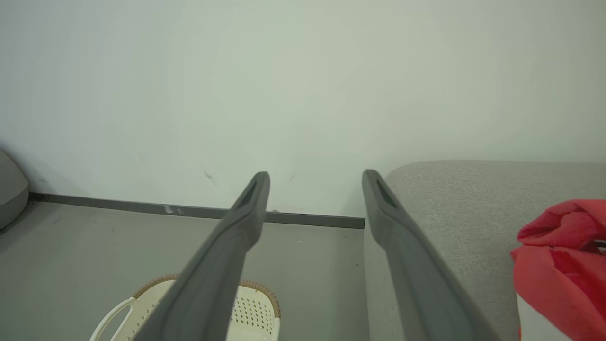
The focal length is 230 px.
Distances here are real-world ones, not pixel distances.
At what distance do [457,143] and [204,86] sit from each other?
57.2cm

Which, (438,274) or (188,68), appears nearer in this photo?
(438,274)

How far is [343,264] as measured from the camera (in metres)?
0.622

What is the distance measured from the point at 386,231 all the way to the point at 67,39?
786 millimetres

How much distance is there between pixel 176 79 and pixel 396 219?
0.594 meters

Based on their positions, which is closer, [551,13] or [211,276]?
[211,276]

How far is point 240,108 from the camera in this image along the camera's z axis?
54.2 centimetres

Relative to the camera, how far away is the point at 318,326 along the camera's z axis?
50.5cm

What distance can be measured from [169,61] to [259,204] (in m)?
0.558

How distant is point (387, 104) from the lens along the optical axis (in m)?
0.483

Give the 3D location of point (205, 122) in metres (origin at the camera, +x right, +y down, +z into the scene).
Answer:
(-0.245, -0.117, 0.582)

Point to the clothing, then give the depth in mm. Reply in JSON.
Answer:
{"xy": [563, 265], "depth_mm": 157}

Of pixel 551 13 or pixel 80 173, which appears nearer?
pixel 551 13

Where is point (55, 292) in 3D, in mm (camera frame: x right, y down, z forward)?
(-657, 323, 582)

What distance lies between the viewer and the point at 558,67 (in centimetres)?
38.9

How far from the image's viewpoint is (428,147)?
1.709ft

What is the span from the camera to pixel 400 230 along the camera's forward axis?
0.076m

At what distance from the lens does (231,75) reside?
0.501m
